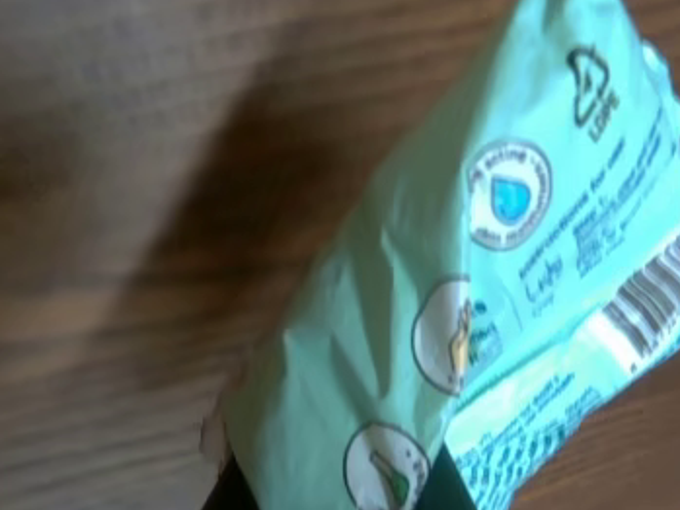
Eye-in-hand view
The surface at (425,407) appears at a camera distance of 7.1cm.
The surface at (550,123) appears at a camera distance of 8.6cm.
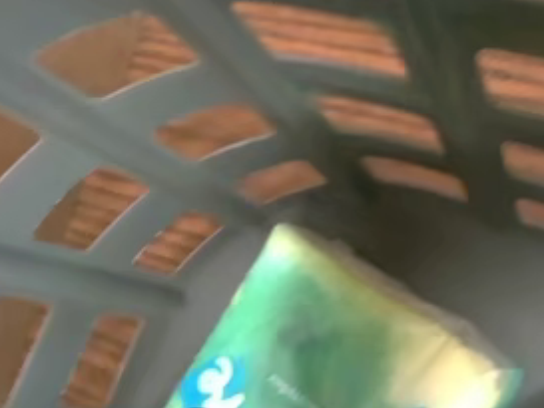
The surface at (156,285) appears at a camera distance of 14.2cm.
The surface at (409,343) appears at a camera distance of 10.9cm.
